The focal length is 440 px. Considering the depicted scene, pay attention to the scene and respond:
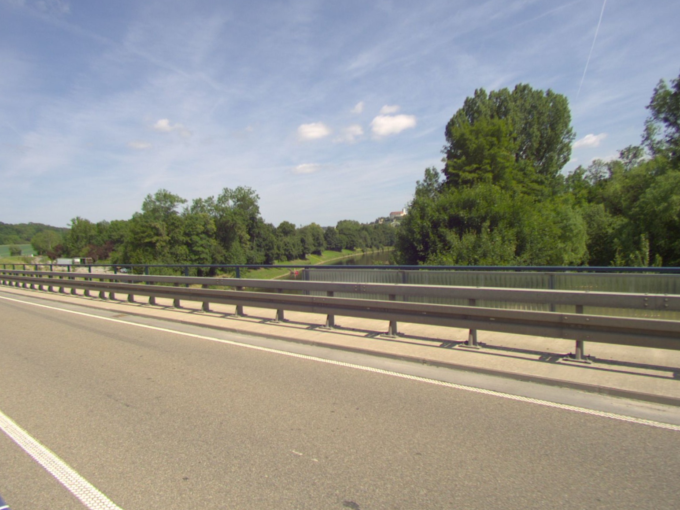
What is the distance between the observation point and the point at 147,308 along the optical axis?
1186 centimetres

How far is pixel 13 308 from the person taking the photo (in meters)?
13.5

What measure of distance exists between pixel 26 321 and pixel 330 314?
8.35m

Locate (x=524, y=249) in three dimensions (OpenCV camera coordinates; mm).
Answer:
(10757, -301, 26492)

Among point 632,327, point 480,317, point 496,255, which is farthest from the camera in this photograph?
point 496,255

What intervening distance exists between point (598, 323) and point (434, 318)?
1.98 m

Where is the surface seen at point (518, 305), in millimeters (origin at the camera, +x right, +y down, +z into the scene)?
(2676, 740, 6811)

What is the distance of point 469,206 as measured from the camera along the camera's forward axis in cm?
2676

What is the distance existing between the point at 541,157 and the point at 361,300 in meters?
80.1

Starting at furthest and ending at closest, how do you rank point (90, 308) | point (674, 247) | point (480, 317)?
1. point (674, 247)
2. point (90, 308)
3. point (480, 317)

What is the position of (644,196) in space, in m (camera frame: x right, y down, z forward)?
(31.27, -5.89, 47.43)

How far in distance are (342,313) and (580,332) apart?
11.4ft

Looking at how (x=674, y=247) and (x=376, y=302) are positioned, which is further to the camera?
(x=674, y=247)

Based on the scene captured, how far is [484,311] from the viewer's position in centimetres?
594

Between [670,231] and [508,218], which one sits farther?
[670,231]

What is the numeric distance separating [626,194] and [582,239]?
36.0 ft

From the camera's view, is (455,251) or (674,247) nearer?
(455,251)

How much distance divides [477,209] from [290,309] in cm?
2052

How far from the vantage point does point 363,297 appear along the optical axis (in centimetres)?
855

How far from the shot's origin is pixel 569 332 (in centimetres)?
536

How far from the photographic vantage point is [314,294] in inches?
371

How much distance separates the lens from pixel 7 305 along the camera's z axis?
570 inches

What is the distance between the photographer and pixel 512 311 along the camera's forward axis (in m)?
5.74
